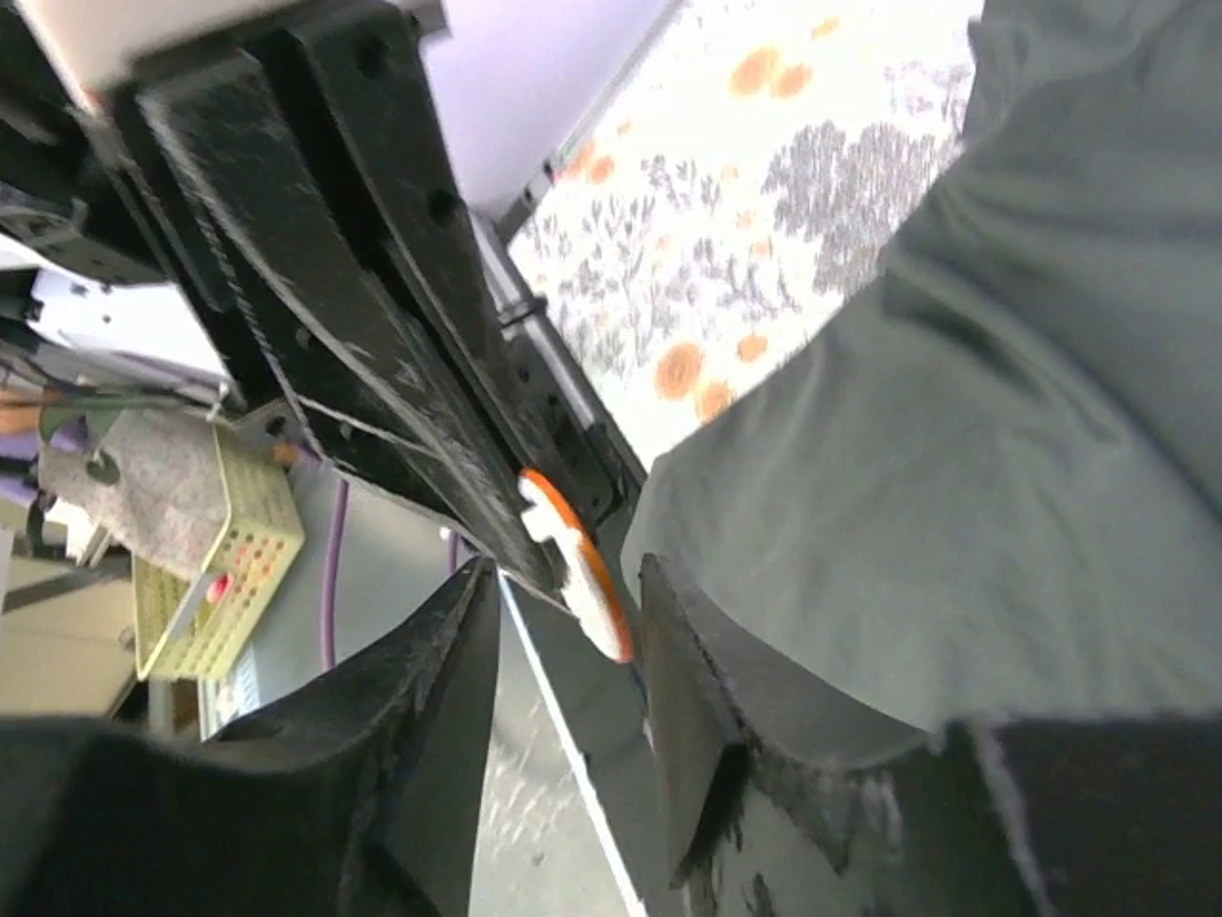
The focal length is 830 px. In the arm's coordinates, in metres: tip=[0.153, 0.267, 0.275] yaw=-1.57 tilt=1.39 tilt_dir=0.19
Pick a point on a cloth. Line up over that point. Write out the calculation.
Cloth: at (1022, 507)
Going straight down, the gripper lands at: (1065, 717)
Error right in the picture ~ 0.003 m
Error up in the picture ~ 0.087 m
Picture right, in the arm's axes = (cos(yaw), sin(yaw)) = (cos(-1.57), sin(-1.57)) = (0.001, -1.000)
Picture up, in the arm's axes = (-sin(yaw), cos(yaw)) = (1.000, 0.001)
Move = error right * picture right + error up * picture up = 0.003 * (0.001, -1.000) + 0.087 * (1.000, 0.001) = (0.087, -0.003) m
New position = tip + move = (0.153, 0.267) + (0.087, -0.003) = (0.240, 0.264) m
Length of the move = sqrt(0.087**2 + (-0.003)**2) = 0.087 m
Already lined up (within 0.02 m)? 0.087 >= 0.02, so no
